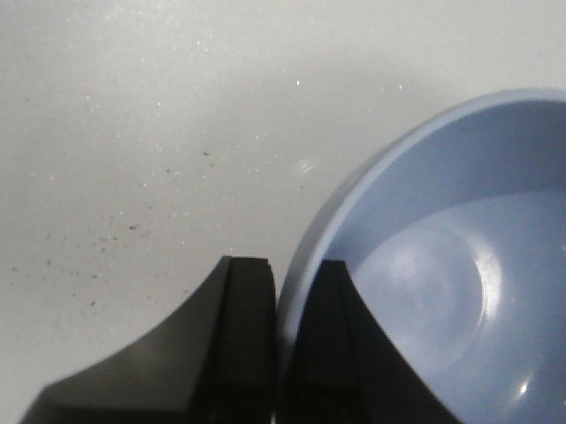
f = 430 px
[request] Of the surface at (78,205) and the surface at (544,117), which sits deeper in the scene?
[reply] The surface at (78,205) is more distant.
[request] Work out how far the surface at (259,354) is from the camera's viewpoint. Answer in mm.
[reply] About 77 mm.
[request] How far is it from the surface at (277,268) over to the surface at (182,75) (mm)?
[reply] Around 78 mm.
